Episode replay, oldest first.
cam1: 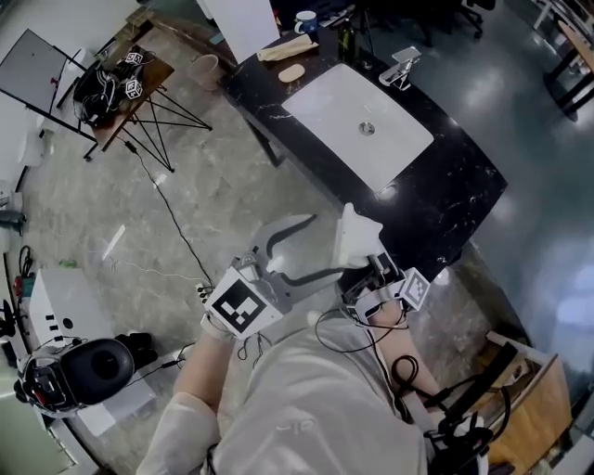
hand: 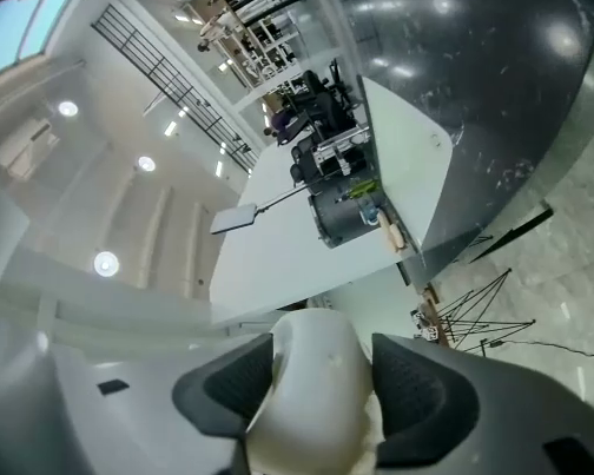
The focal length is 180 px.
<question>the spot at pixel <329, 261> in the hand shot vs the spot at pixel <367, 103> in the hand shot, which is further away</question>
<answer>the spot at pixel <329, 261> in the hand shot</answer>
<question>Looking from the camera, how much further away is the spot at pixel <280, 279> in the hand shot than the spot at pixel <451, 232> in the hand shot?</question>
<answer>~1.35 meters</answer>
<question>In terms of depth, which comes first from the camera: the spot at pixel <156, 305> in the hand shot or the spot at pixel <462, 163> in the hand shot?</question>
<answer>the spot at pixel <462, 163> in the hand shot</answer>
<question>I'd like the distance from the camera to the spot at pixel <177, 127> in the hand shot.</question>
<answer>~4.86 meters</answer>
